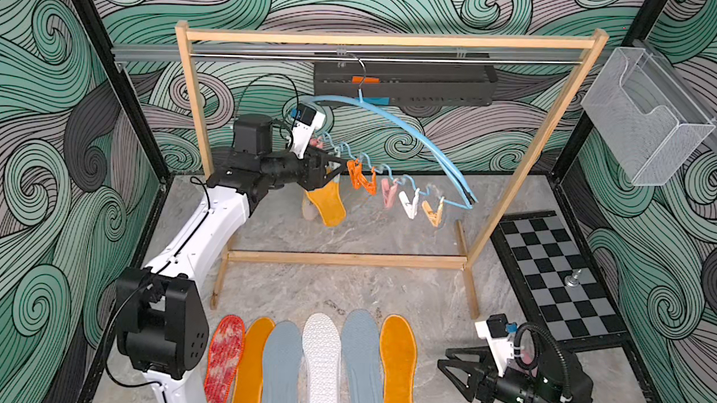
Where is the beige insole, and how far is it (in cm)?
(310, 210), 99.5 cm
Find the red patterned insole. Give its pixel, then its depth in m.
(226, 339), 0.906 m
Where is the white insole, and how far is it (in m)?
(322, 344), 0.897 m
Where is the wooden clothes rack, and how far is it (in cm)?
(468, 264), 100.4 cm
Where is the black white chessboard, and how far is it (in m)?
(563, 292), 0.941 m
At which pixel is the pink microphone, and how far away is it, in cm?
(525, 352), 66.8 cm
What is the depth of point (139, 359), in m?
0.516
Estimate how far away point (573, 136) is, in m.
1.162
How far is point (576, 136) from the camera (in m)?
1.151
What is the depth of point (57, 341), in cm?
82.5
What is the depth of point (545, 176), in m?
1.243
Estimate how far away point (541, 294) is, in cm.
94.2
